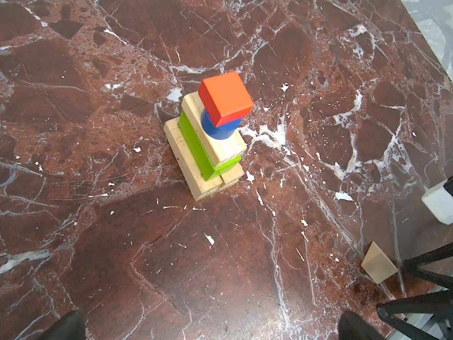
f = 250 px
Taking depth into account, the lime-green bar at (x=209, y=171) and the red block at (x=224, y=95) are 6.6 centimeters apart.
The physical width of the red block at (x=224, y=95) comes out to 3.4 centimeters.
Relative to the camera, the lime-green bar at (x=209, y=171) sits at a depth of 22.5 centimeters.
